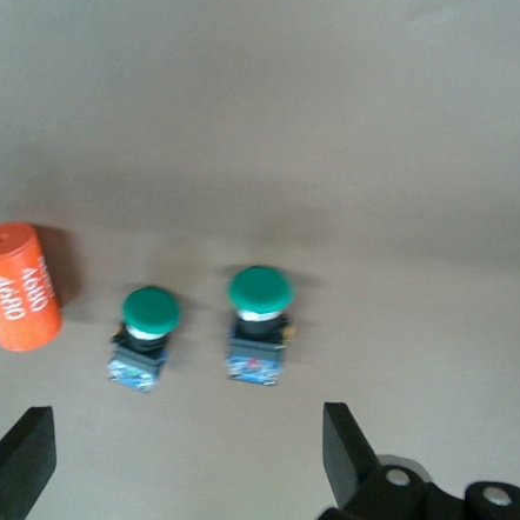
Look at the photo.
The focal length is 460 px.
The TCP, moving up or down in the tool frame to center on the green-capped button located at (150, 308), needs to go 0.6 centimetres up.
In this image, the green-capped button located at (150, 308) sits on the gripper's left.
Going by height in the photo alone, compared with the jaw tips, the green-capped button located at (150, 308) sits higher.
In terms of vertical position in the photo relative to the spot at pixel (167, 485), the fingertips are further up.
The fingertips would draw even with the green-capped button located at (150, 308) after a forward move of 14.3 centimetres.
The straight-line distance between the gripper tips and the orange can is 18.2 centimetres.
